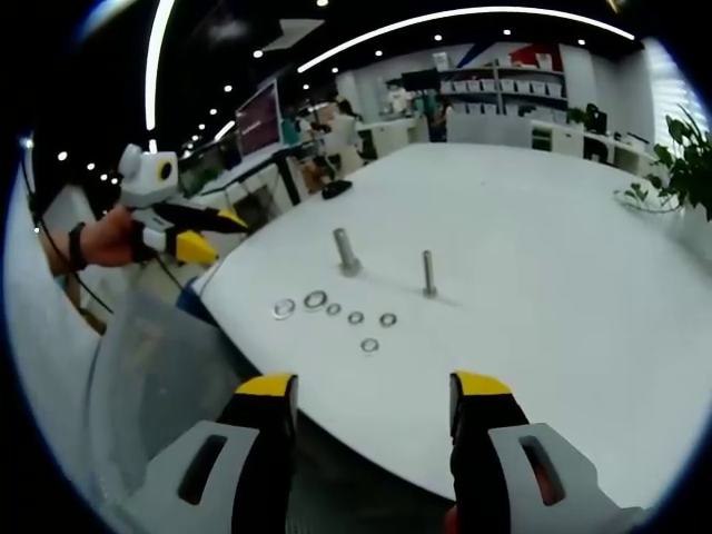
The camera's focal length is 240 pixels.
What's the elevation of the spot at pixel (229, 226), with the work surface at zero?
129 mm

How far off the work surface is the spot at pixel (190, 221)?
162 mm

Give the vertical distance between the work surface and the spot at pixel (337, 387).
0 mm

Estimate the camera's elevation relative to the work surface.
204 mm

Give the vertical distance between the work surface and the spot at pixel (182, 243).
159 mm

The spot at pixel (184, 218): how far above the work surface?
170 mm

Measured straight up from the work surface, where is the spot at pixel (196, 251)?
145 mm

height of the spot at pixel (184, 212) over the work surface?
177 mm

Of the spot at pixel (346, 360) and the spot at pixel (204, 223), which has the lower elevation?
the spot at pixel (346, 360)

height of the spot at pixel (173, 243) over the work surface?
163 mm

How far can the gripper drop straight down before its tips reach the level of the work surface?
81 mm

